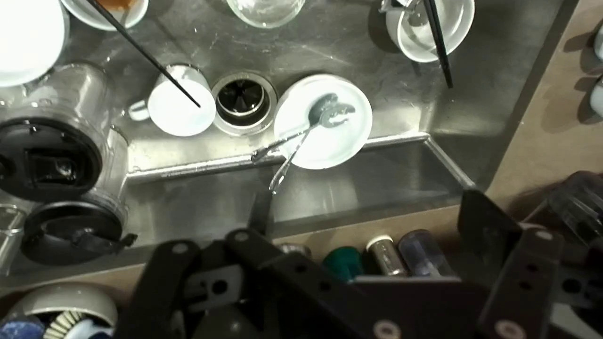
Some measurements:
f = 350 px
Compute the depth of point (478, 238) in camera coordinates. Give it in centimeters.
Approximately 14.3 centimeters.

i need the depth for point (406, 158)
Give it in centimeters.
Looks like 70.2 centimeters.

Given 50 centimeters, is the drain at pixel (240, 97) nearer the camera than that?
no

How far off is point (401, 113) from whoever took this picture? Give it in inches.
The depth is 28.0 inches.

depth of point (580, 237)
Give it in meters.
Somewhere near 0.631 meters.

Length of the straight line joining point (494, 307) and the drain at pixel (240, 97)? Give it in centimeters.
Around 59.5 centimeters.

